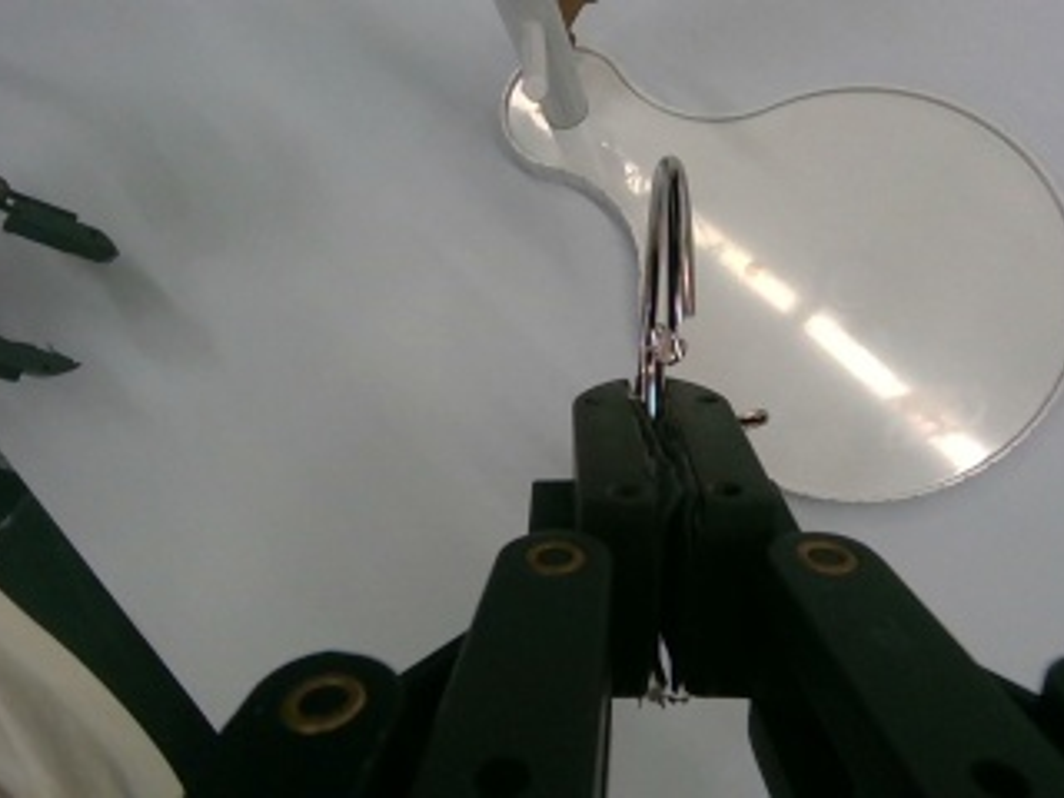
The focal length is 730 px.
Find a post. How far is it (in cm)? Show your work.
Pixel: (540, 58)
Edge pixels: (521, 68), (575, 50)
Apparent size = √((575 - 521)² + (68 - 50)²) = 57 px
True size ≈ 2.2 cm
Depth = focal length · true size / apparent size = 730 · 2.2 / 57 = 28.2 cm
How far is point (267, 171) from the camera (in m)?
0.353
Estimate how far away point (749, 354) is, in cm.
29.2
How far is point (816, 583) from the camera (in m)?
0.070
